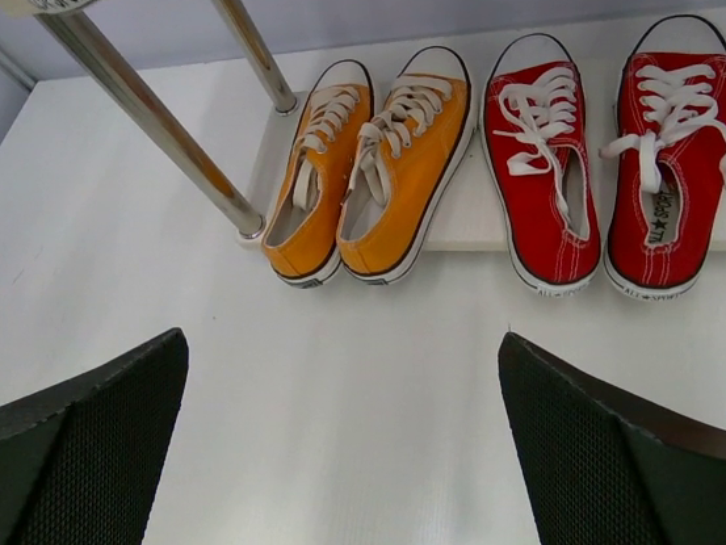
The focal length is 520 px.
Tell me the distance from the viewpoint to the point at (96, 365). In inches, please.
around 22.8 inches

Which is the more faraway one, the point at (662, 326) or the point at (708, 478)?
the point at (662, 326)

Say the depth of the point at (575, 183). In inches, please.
around 14.9 inches

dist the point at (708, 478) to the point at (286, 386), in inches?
around 18.2 inches

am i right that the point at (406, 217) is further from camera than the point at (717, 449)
yes

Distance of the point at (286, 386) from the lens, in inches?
around 19.7 inches

